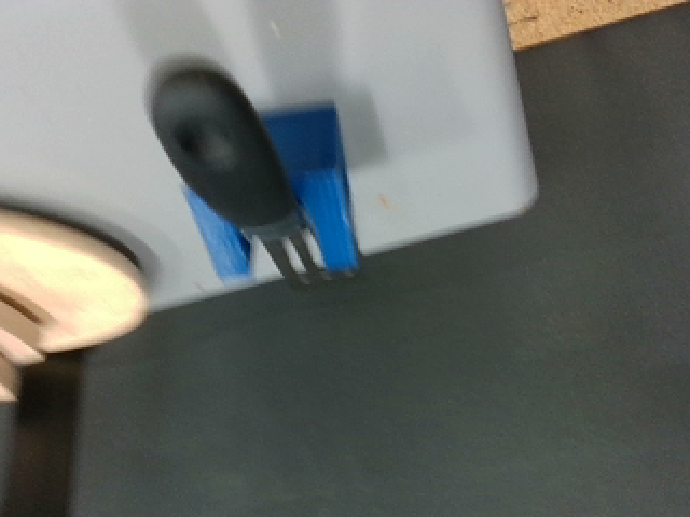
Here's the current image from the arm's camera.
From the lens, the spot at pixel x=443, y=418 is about 43.2 centimeters away.
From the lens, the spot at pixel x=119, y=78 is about 21.5 centimeters away.
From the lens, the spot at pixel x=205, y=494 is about 45.9 centimeters away.
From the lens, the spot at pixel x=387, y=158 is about 26.3 centimeters away.
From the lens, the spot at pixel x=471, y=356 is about 44.6 centimeters away.
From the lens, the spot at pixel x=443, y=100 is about 23.8 centimeters away.
